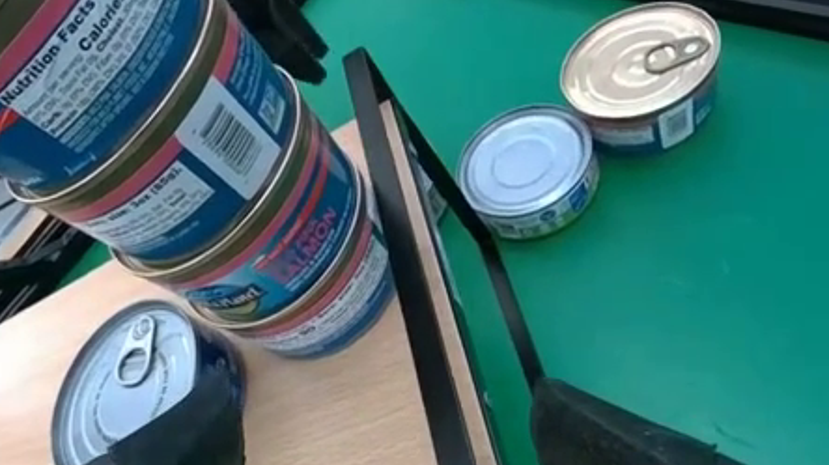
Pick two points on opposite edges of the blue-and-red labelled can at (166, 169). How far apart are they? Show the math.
Real size ≈ 7.3 cm
Endpoints: (95, 236), (277, 67)
Size in pixels = √((277 - 95)² + (236 - 67)²) = 248 px
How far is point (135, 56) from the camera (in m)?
0.141
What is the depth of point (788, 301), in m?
0.303
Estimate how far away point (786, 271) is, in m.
0.309
